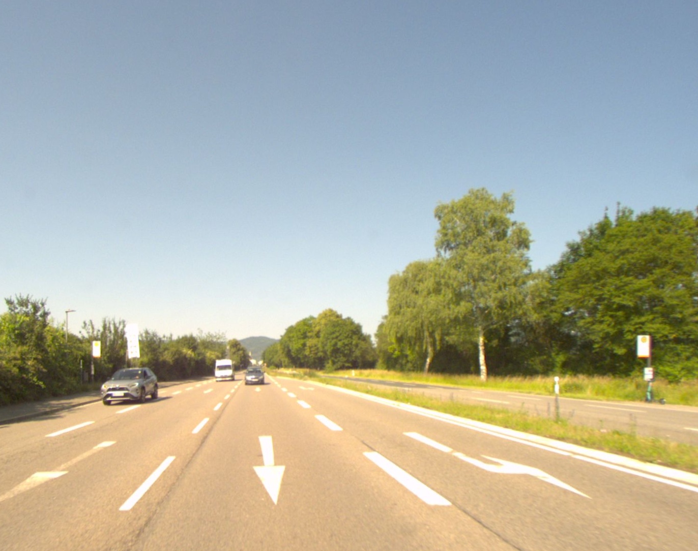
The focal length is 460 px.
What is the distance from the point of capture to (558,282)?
162 feet

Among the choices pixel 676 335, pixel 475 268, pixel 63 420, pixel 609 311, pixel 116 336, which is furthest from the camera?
pixel 475 268

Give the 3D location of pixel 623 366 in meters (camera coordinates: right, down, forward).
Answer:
(20.44, 7.50, 40.30)

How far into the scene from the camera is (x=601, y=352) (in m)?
46.5

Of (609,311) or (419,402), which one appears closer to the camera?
(419,402)

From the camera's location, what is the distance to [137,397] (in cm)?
1859

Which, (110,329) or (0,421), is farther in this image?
(110,329)

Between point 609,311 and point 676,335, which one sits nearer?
point 676,335

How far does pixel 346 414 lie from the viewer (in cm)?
1534

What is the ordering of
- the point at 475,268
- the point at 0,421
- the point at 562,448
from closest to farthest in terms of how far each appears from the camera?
1. the point at 562,448
2. the point at 0,421
3. the point at 475,268

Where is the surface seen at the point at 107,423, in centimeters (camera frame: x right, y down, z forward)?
(-764, 455, 1285)

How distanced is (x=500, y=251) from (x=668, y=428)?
34.5 metres

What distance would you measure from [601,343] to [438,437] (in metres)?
42.7

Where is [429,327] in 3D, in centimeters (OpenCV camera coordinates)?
(868, 644, 5691)

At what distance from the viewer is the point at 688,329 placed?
36862 millimetres

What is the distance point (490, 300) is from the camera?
42.5m

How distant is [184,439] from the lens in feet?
32.0

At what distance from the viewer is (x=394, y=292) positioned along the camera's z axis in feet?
200

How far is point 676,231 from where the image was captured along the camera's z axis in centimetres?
4141

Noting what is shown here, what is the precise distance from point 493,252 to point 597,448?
127 ft

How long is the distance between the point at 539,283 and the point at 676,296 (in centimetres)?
935

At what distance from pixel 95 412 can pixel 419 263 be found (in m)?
47.0

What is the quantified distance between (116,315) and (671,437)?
35.2 metres
